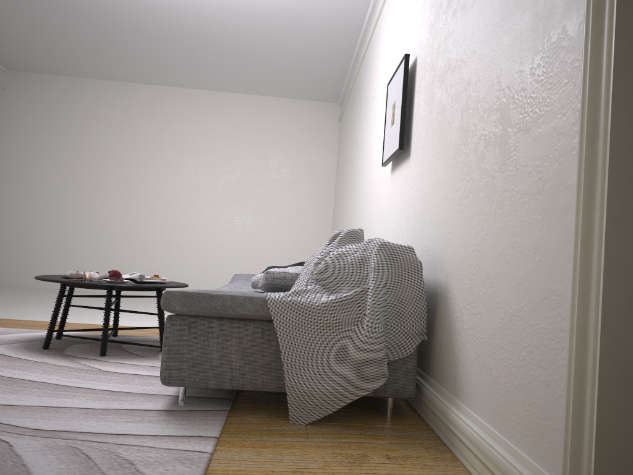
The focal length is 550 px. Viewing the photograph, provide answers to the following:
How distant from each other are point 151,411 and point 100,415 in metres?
0.19

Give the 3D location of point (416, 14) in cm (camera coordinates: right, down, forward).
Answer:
(47, -136, 333)

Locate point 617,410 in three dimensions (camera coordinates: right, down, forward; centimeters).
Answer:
(58, 36, 114)

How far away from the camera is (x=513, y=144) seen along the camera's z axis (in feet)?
5.56

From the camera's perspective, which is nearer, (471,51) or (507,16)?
(507,16)

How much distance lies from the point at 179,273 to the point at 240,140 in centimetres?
224

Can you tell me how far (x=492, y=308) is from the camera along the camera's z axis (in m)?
1.76

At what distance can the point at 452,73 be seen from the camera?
2440mm

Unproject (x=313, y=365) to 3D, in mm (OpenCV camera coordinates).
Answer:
(-102, 515, 2218)

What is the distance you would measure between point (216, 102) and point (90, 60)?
1.83 metres

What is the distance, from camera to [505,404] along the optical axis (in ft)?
5.26

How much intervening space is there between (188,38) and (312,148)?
269 centimetres

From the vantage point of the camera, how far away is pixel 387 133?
363cm

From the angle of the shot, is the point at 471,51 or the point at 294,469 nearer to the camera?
the point at 294,469

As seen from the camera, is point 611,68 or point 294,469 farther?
point 294,469

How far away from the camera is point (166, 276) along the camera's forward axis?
8.31 m

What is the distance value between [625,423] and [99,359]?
2.83 metres

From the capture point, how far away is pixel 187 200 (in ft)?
27.5

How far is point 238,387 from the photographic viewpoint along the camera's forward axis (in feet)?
7.42

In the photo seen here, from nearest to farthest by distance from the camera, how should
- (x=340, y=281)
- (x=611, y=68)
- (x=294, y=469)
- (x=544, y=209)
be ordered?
(x=611, y=68), (x=544, y=209), (x=294, y=469), (x=340, y=281)

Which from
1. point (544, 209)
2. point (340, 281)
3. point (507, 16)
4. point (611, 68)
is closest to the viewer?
point (611, 68)

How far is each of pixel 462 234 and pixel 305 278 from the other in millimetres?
896

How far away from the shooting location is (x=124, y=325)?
4.78 m
